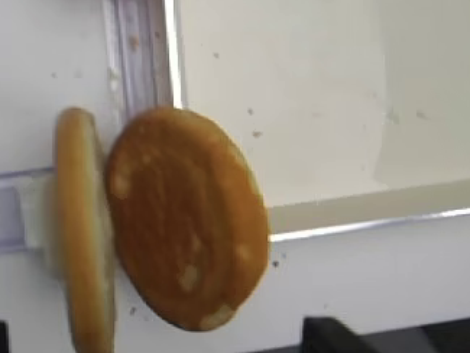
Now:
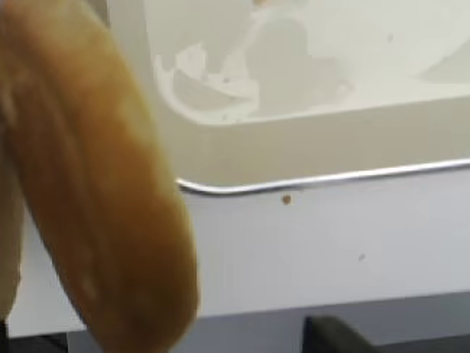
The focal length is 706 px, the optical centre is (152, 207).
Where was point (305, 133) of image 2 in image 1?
[289, 213]
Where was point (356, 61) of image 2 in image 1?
[313, 171]
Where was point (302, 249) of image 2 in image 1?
[289, 300]
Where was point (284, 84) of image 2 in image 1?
[273, 185]
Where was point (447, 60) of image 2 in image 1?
[364, 170]
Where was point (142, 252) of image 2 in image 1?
[245, 223]
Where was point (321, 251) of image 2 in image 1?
[301, 301]
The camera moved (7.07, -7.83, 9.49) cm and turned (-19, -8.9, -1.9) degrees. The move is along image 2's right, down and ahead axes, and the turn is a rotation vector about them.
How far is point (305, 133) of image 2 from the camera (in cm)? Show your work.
Same point in image 1: (289, 213)
Lens distortion: small
Without the rotation = (289, 213) rotated by (19, 8.9, 1.9) degrees = (423, -28)
Disparity in y = -28 - 133 = -161 px
Pixels from centre = -28 - 207 = -235 px
Depth = (focal length × move down - pixels from centre × move ahead) / disparity = (706 × (-7.83) - (-235) × 9.49) / (-161) = (-5527.98 - (-2230.15)) / (-161) = -3297.83 / (-161) = 20.5 cm
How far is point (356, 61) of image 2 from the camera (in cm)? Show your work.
Same point in image 1: (313, 171)
Lens distortion: small
Without the rotation = (313, 171) rotated by (19, 8.9, 1.9) degrees = (458, -78)
Disparity in y = -78 - 61 = -139 px
Pixels from centre = -78 - 207 = -285 px
Depth = (focal length × move down - pixels from centre × move ahead) / disparity = (706 × (-7.83) - (-285) × 9.49) / (-139) = (-5527.98 - (-2704.65)) / (-139) = -2823.33 / (-139) = 20.3 cm
